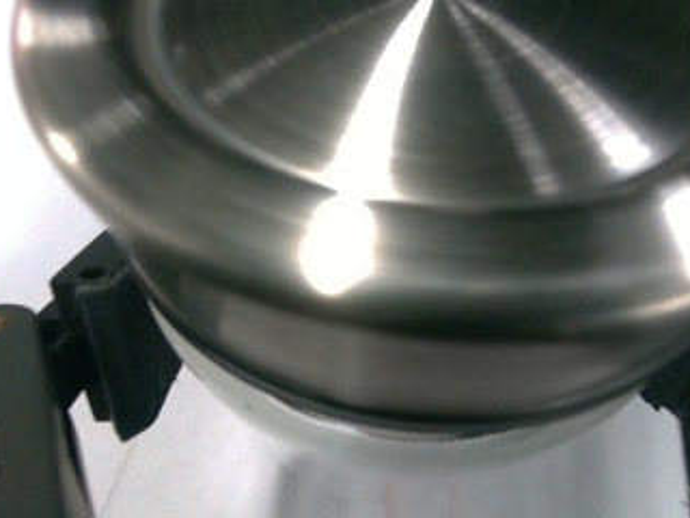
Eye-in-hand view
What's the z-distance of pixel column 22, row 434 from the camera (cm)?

5.5 cm.

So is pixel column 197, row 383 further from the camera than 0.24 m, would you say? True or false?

False.

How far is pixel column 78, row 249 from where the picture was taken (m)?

0.204 m.

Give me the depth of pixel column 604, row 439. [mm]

178 mm.

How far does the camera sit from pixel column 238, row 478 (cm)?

16.4 cm.

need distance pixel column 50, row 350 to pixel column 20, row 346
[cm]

0.5 cm.

